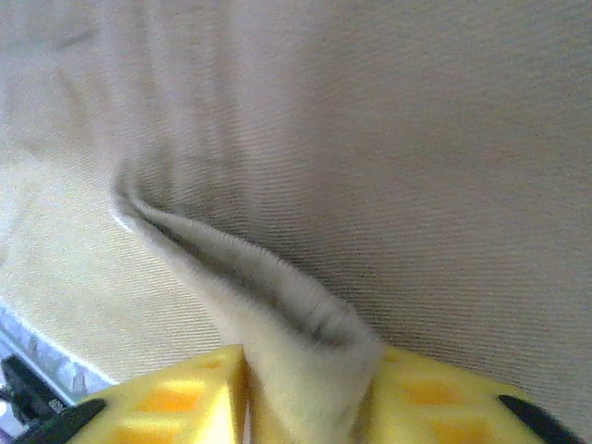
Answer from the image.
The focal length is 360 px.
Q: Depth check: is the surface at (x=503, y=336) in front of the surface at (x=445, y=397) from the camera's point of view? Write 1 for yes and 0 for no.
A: 0
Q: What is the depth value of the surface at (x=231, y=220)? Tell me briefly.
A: The depth of the surface at (x=231, y=220) is 126 millimeters.
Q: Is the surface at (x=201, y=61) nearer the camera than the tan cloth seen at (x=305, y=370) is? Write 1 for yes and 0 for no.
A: 0
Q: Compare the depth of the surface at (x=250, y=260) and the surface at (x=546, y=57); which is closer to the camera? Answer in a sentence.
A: Comparing the surface at (x=250, y=260) and the surface at (x=546, y=57), the smaller distance from the camera belongs to the surface at (x=546, y=57).
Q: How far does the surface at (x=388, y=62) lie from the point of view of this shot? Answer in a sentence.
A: From where the picture was taken, the surface at (x=388, y=62) is about 85 millimeters away.
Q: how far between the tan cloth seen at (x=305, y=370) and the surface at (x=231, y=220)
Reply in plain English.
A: Straight-line distance, the tan cloth seen at (x=305, y=370) to the surface at (x=231, y=220): 63 millimeters.
